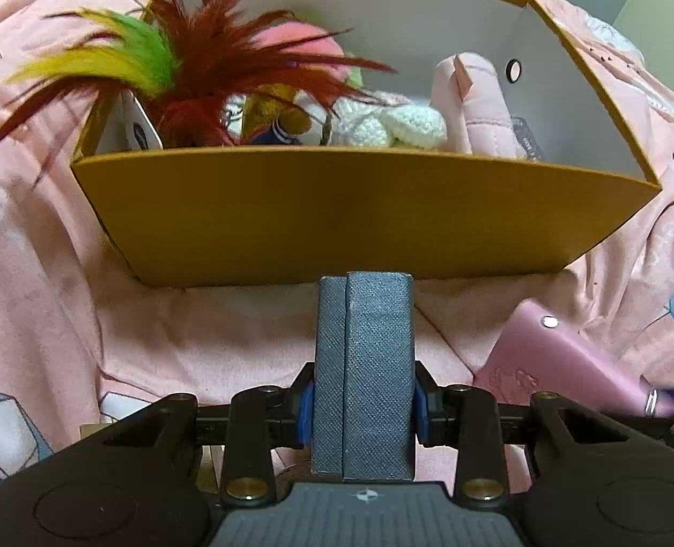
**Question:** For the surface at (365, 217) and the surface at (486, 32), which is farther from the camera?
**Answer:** The surface at (486, 32).

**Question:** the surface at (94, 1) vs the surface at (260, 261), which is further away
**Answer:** The surface at (94, 1).

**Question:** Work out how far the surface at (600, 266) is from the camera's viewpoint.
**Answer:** 255 millimeters.

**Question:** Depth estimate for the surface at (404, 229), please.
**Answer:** 191 millimeters.

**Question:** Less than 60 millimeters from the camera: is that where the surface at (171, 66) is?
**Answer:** No.

